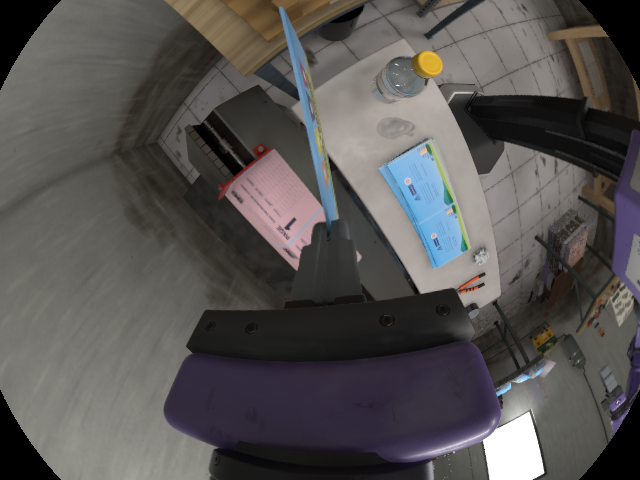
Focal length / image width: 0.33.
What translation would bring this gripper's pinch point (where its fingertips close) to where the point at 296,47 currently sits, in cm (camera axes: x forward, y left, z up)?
(-5.6, 2.4, 12.3)

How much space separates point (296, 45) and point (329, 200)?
118 mm

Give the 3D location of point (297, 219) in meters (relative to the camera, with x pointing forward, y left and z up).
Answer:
(0.423, 0.045, 0.041)

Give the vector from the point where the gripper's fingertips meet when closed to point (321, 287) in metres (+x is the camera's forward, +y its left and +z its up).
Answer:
(-0.063, 0.009, -0.022)

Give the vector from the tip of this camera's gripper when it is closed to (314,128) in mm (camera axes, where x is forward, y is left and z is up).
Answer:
(-26, 13, 72)

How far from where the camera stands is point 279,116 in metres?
0.400

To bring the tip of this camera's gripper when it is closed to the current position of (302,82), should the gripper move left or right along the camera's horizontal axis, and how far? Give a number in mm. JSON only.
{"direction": "left", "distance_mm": 19}

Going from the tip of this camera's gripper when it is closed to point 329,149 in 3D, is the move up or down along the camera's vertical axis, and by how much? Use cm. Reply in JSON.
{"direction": "up", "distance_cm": 18.3}

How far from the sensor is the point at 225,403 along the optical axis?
0.132 feet

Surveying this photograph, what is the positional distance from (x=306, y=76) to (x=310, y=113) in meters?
0.048

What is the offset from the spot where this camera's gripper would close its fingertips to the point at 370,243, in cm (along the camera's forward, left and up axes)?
(38.1, -12.0, -1.1)

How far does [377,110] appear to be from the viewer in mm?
358

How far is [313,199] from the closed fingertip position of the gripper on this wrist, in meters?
0.301

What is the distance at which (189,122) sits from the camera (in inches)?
38.21

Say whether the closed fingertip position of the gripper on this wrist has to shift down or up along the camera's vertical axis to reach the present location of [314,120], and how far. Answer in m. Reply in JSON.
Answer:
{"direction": "up", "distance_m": 0.084}

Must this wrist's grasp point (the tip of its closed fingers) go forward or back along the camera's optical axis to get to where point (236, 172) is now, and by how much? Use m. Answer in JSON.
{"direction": "forward", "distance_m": 0.227}

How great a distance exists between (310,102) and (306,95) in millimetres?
19

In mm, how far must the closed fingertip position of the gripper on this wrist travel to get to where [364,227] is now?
384

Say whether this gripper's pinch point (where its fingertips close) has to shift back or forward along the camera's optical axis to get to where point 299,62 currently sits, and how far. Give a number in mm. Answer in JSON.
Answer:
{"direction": "back", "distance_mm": 52}

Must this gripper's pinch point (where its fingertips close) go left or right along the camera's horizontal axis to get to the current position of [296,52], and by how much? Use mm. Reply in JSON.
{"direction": "left", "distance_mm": 24}
